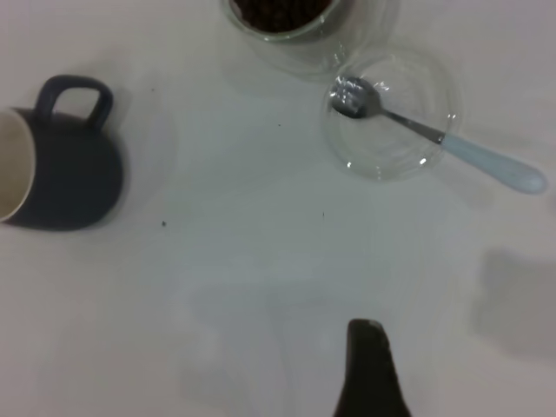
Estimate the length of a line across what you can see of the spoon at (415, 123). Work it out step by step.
Real size ≈ 14.4 cm
Endpoints: (334, 88), (546, 181)
Apparent size = √((546 − 334)² + (181 − 88)²) = 232 px
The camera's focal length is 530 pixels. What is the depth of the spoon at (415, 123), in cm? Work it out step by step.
Depth = focal length × real size / apparent size = 530 × 14.4 / 232 = 32.9 cm
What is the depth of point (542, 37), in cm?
31.1
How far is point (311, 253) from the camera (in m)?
0.36
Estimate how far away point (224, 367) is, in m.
0.39
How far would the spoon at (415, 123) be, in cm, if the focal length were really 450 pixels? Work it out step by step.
Depth = focal length × real size / apparent size = 450 × 14.4 / 232 = 27.9 cm
